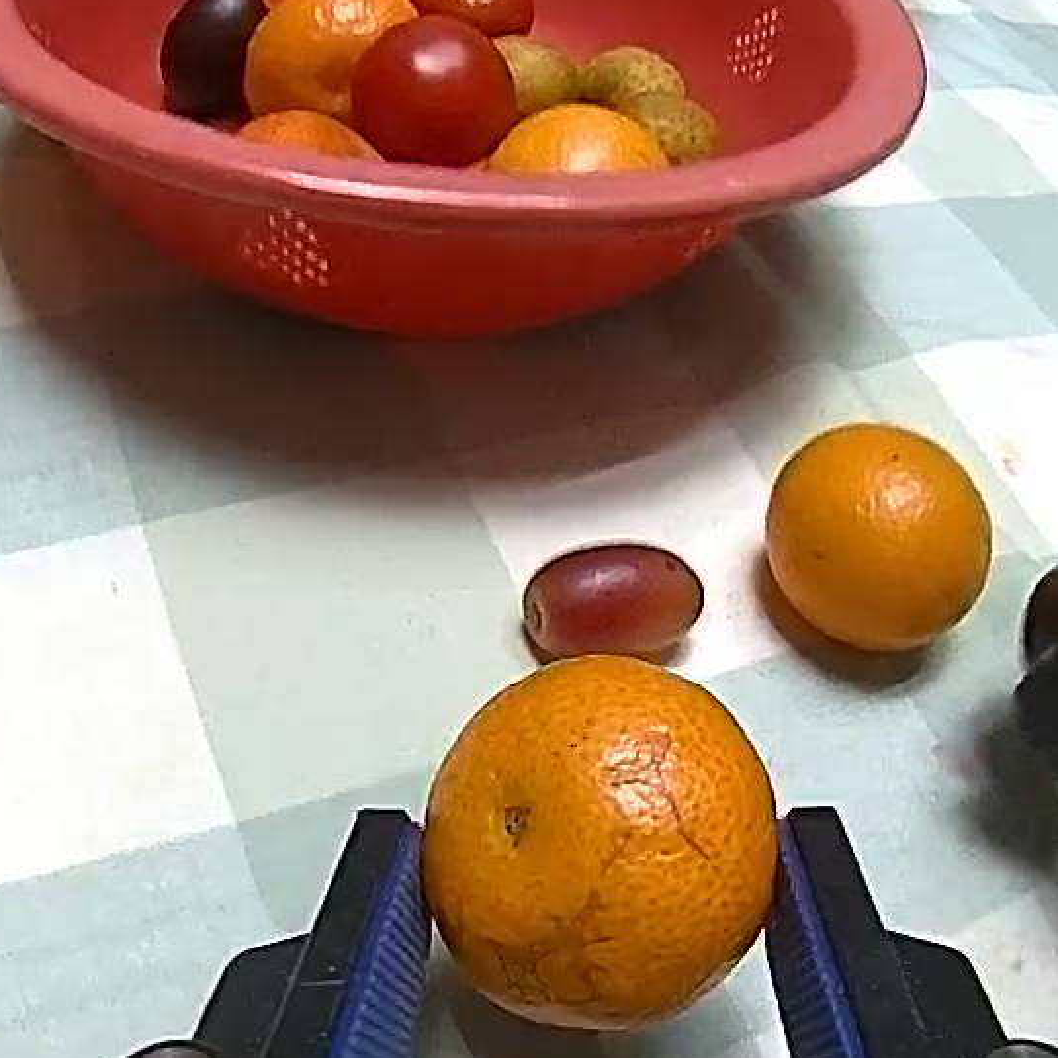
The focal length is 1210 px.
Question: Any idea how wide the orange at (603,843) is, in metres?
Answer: 0.034 metres.

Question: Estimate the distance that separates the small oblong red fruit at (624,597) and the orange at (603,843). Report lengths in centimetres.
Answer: 7.3 centimetres.

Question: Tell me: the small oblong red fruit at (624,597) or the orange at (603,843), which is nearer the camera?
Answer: The orange.

